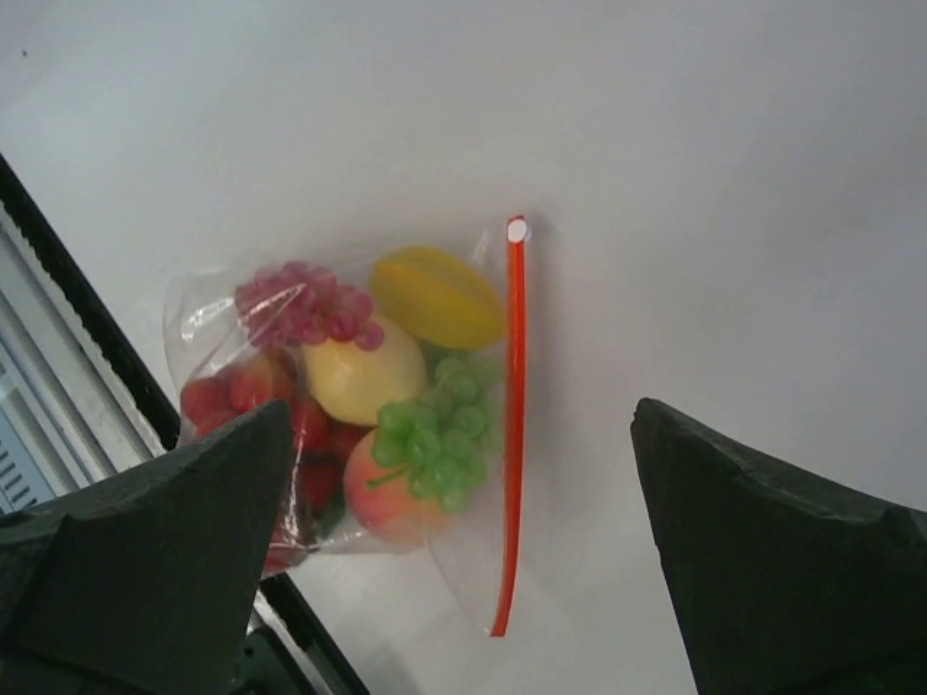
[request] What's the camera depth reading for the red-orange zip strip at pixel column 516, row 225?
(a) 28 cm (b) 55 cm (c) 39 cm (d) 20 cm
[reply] (c)
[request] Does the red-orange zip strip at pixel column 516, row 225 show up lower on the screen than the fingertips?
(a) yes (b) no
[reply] (b)
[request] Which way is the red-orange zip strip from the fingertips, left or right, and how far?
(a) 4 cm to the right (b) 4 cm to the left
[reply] (a)
